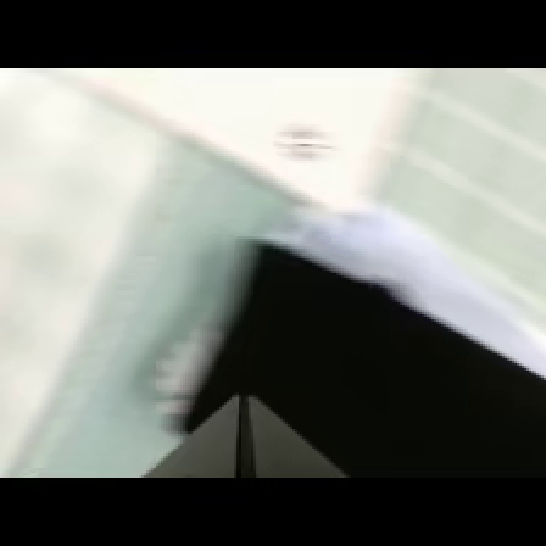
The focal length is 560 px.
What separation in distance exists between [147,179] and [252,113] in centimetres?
10.6

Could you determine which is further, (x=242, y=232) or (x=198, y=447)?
(x=242, y=232)

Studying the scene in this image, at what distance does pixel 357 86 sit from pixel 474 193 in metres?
0.132

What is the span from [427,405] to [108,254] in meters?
0.295

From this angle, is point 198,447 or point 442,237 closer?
point 198,447

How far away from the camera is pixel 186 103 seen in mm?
483

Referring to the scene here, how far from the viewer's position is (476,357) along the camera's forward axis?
1.456ft

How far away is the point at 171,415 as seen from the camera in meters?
0.486

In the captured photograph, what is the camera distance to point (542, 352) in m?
0.444

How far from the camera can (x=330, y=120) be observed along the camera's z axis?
472 millimetres

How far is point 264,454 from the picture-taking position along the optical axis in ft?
0.481

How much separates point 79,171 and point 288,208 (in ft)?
0.603

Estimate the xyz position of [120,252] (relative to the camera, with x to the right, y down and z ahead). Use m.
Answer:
(-0.101, -0.045, 0.486)

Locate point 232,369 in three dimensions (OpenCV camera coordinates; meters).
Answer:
(-0.004, 0.056, 0.474)

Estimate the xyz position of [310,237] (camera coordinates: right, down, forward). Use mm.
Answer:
(62, -55, 468)

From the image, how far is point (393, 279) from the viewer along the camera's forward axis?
1.507 feet

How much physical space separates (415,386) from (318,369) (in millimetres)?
78

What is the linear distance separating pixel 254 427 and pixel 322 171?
346 millimetres

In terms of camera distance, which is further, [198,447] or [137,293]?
[137,293]

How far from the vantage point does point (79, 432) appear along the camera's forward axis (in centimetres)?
50.4

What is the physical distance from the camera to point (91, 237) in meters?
0.486
